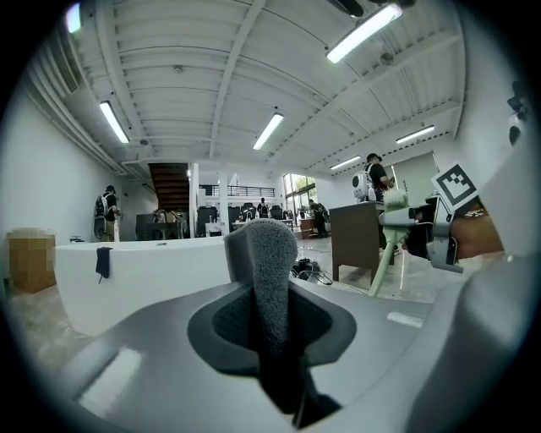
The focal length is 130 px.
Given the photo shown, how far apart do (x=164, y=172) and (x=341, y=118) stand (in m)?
4.922

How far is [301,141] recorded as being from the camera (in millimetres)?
3243

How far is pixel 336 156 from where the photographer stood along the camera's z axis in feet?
13.156

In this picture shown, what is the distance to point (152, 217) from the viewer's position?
225.3 cm

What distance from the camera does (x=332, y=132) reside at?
283.3 cm

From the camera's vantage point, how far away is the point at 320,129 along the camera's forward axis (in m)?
2.747

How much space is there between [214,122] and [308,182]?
429.3 cm

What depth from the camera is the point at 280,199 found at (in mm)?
5694

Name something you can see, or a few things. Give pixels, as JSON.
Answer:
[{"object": "cloth", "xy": [103, 262]}]

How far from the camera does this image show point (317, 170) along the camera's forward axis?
4957 mm

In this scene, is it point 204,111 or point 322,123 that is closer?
point 204,111

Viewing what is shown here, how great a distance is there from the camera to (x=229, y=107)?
189.2 centimetres

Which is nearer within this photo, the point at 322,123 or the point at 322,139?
the point at 322,123

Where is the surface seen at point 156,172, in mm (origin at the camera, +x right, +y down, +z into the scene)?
(-3315, -1276, 2883)

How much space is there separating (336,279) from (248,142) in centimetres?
344.7

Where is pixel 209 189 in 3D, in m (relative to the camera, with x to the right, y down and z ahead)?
(-2.270, -0.993, 4.411)

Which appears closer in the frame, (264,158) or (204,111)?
(204,111)

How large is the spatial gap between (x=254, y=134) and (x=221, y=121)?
0.835m
